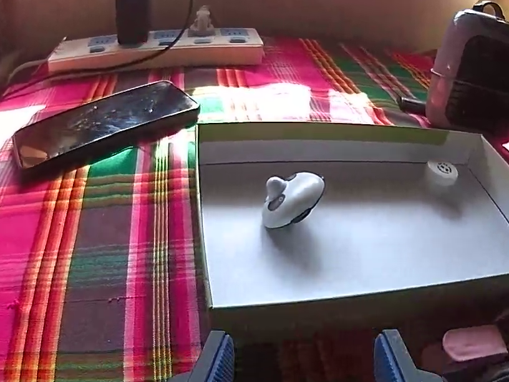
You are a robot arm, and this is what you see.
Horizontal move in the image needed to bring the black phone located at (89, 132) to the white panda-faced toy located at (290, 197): right.
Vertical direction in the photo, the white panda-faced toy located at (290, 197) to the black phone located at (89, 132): up.
